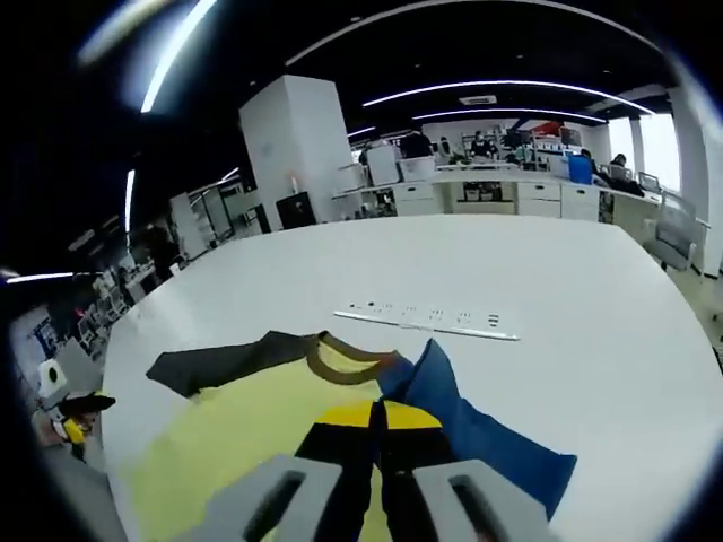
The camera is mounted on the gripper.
Relative to the camera, the surface at <511, 137> sits at a depth of 386 cm.
Weighing the surface at <435, 190> against the surface at <529, 374> for camera distance, the nearer is the surface at <529, 374>.
The surface at <511, 137> lies at a distance from the surface at <435, 190> of about 391 cm.
Measured from the camera, the closer of the surface at <420, 217> and the surface at <260, 106> is the surface at <420, 217>.
The surface at <532, 128> lies at roughly 396 cm from the camera.
The distance from the surface at <532, 128> to the surface at <420, 217> is 619 cm.
The Euclidean distance from the surface at <529, 374> to the surface at <260, 106> measures 345 cm.
